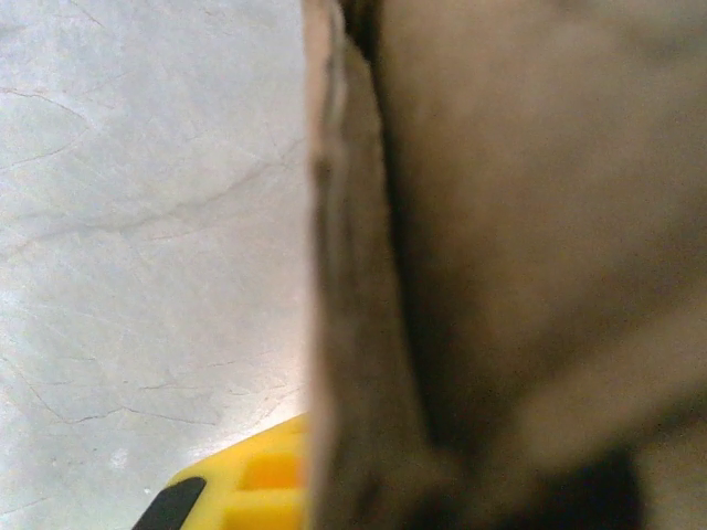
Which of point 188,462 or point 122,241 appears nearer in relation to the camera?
point 122,241

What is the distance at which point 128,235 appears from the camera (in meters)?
0.268

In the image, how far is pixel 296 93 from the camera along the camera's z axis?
27.6 cm

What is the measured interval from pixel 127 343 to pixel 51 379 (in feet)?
0.166

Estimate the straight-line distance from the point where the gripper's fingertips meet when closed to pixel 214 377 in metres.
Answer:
0.220

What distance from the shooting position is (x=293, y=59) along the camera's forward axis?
10.74 inches

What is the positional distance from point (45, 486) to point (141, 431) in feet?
0.223

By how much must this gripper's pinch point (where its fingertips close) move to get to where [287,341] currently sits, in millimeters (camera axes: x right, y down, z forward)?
(-41, 16, 204)

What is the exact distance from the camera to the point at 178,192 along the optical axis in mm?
270

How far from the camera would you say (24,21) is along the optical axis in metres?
0.243

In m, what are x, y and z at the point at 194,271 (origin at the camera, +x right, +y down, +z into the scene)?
(-0.098, 0.003, 0.278)

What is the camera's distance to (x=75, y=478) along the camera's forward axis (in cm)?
28.1

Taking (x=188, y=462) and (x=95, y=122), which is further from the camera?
(x=188, y=462)

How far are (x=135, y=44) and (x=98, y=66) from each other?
0.025 m

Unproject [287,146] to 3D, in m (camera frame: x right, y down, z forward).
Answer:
(-0.038, -0.077, 0.279)

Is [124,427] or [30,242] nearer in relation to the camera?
[30,242]

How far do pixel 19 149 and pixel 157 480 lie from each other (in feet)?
0.743

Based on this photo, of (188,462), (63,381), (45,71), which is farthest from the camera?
(188,462)

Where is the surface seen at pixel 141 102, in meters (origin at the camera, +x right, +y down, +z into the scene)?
(-0.124, -0.099, 0.259)

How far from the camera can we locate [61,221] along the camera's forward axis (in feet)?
0.851

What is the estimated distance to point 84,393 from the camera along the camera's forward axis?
0.275 metres

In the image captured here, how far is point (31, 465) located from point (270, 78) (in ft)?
0.949

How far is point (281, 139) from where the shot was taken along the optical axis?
10.95 inches

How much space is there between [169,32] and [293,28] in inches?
2.92

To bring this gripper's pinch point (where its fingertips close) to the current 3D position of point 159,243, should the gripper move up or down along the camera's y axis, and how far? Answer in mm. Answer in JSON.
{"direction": "up", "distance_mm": 50}

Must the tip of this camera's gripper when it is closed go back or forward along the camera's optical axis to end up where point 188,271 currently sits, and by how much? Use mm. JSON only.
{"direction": "forward", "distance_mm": 185}

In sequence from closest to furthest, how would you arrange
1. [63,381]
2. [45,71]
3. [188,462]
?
1. [45,71]
2. [63,381]
3. [188,462]
